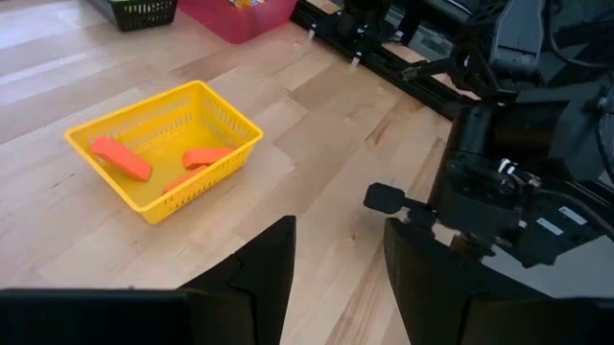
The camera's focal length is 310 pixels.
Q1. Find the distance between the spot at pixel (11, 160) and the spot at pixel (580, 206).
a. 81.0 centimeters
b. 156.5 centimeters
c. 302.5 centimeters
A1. a.

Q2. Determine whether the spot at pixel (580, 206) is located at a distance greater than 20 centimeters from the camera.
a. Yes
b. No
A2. a.

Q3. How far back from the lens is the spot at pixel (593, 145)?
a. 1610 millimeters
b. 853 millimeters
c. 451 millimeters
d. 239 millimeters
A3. d.

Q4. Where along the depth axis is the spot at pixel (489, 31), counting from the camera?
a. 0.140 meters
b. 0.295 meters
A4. b.

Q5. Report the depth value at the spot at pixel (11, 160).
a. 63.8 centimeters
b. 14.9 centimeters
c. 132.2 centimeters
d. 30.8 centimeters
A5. d.

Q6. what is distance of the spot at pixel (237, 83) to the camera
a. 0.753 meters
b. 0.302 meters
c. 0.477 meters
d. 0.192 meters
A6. c.

